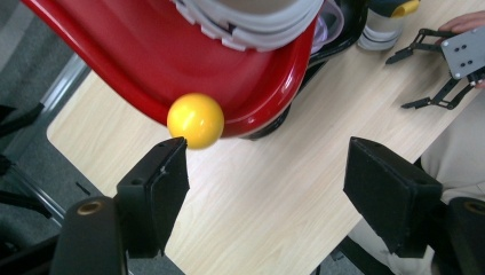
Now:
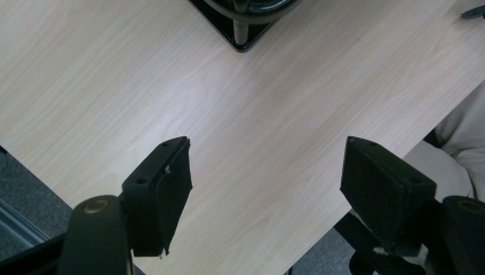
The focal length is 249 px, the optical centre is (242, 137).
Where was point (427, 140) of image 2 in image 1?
hidden
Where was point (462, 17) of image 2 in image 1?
[405, 105]
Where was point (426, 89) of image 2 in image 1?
hidden
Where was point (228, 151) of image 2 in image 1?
[250, 205]
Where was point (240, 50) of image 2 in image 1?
[253, 140]
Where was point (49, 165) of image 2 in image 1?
hidden
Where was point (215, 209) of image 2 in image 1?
[244, 243]
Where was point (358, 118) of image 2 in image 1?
[337, 178]
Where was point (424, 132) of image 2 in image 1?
hidden
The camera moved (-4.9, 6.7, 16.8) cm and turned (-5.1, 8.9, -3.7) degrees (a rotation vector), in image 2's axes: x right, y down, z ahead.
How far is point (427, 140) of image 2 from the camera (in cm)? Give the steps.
Same point in image 1: hidden, so can't triangulate
Depth ≈ 51.1 cm
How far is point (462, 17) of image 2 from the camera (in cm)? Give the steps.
Same point in image 1: (405, 105)
Lens distortion: small
Without the rotation = (405, 105) rotated by (5.1, -8.9, 3.7) degrees = (358, 94)
Parallax in x = 358 - 462 = -104 px
Pixels from centre = 358 - 242 = 116 px
Depth = (focal length × move right - pixels from centre × move ahead) / parallax = (249 × (-4.9) - 116 × 16.8) / (-104) = (-1220.1 - 1948.8) / (-104) = -3168.9 / (-104) = 30.5 cm
